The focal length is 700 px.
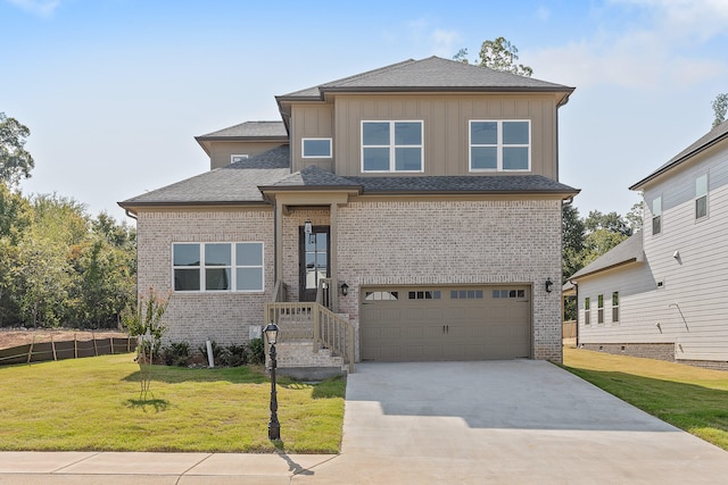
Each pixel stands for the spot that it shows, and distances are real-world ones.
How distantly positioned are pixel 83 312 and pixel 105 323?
1996 millimetres

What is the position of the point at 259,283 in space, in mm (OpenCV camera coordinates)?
(-2805, 1103, 18859)

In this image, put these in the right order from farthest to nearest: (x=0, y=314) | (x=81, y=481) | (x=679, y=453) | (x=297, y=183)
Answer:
(x=0, y=314) → (x=297, y=183) → (x=679, y=453) → (x=81, y=481)

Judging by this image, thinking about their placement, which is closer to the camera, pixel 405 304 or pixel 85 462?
pixel 85 462

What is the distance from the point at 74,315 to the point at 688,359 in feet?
97.4

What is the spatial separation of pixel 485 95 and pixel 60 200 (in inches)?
1976

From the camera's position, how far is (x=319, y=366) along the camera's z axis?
51.0 feet

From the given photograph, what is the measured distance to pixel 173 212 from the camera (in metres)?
18.8

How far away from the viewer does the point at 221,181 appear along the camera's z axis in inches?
798

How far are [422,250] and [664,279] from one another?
1019 centimetres

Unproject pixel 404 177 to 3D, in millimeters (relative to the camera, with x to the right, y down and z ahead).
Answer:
(1087, -1746, 18844)

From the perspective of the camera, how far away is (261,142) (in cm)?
2495

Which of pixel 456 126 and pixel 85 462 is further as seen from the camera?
pixel 456 126

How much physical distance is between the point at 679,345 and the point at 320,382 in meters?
13.2

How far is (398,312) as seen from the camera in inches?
722

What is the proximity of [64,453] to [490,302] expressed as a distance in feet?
38.2

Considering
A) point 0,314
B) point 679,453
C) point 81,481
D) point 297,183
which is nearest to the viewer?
point 81,481

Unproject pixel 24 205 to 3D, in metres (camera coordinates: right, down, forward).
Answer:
(-23.10, -2.55, 47.62)

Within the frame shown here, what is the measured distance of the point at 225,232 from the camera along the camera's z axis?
62.0 ft

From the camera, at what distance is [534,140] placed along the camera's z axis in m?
19.0

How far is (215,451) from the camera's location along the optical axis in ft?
31.9

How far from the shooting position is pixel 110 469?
28.9ft

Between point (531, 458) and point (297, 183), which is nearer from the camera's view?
point (531, 458)
